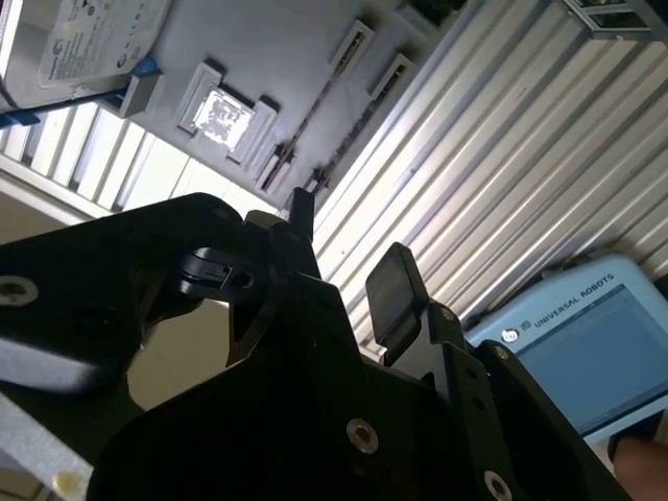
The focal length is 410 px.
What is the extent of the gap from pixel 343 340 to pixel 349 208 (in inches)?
11.50

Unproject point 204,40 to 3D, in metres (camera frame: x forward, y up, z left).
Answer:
(0.296, 0.152, 0.093)

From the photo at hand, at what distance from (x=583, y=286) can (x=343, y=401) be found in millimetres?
375

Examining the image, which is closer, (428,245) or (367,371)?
(367,371)

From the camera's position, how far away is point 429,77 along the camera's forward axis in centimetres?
31.5

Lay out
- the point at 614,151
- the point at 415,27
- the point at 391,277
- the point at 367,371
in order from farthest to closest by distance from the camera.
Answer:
the point at 614,151 → the point at 415,27 → the point at 391,277 → the point at 367,371

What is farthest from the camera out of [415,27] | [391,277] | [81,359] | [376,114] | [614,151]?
[614,151]

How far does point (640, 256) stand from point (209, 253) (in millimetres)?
435

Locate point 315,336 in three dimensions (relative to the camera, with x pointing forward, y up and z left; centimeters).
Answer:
(7.9, -1.7, 0.3)

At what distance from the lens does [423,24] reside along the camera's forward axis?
290 mm

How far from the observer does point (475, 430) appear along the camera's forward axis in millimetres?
75

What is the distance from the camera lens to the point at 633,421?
1.447 ft

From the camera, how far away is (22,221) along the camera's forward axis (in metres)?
0.376

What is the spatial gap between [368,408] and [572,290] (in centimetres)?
36.9

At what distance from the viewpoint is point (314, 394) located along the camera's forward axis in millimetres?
66

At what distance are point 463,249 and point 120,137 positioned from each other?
316mm

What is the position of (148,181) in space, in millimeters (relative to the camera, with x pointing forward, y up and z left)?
(356, 60, 160)

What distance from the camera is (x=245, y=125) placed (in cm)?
31.5

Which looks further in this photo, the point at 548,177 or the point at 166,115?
the point at 548,177

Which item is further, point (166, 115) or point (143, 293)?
point (166, 115)

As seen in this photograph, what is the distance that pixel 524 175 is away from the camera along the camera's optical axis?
352 millimetres

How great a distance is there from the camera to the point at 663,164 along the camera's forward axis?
0.347 metres

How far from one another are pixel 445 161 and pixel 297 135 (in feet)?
0.409
